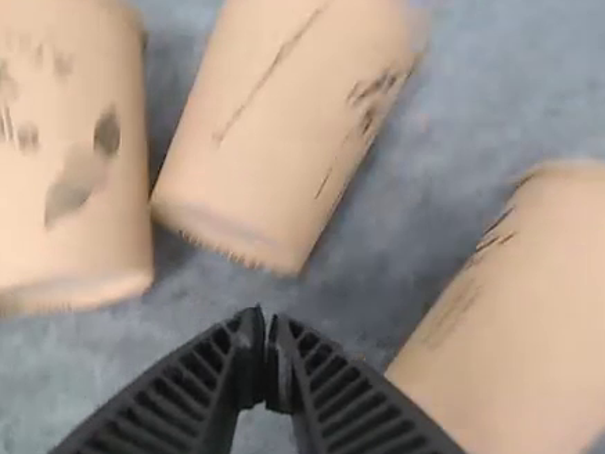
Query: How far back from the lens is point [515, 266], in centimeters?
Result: 17.5
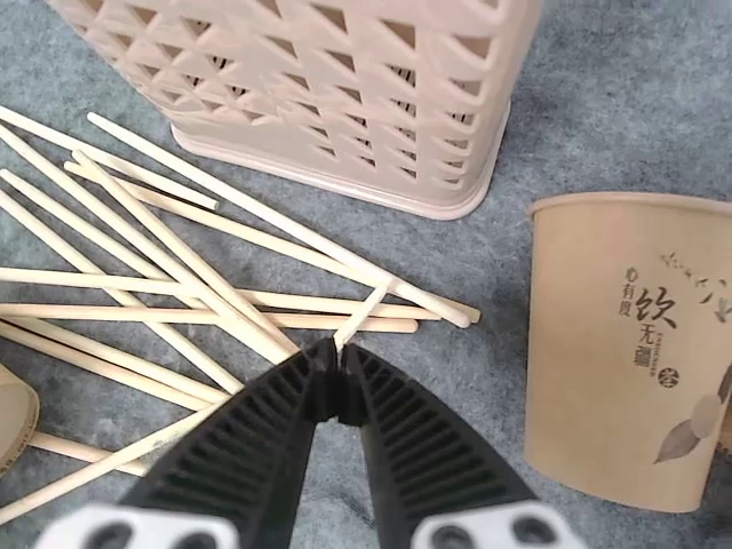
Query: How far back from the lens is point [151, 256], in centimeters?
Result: 22.7
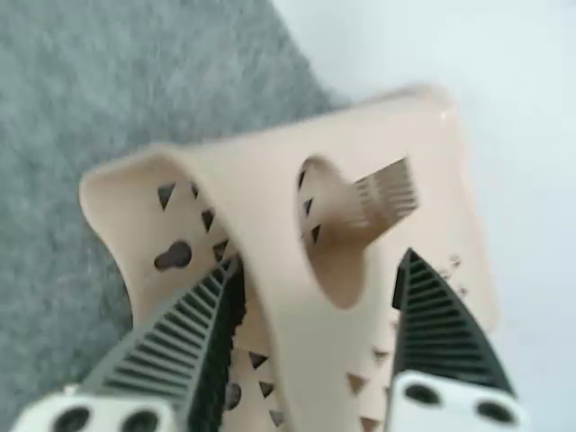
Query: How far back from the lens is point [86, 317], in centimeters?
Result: 13.7
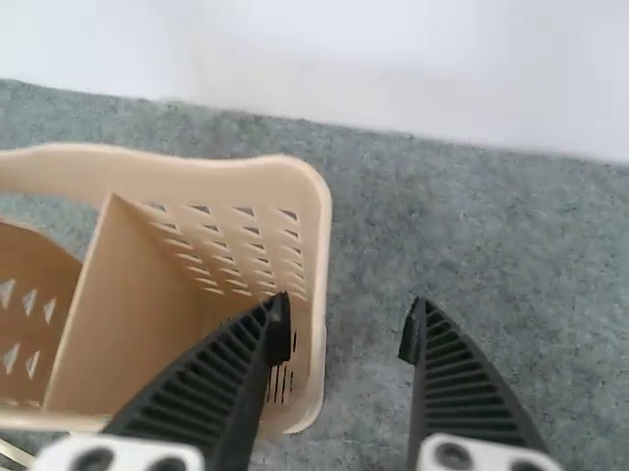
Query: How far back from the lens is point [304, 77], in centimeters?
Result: 30.5
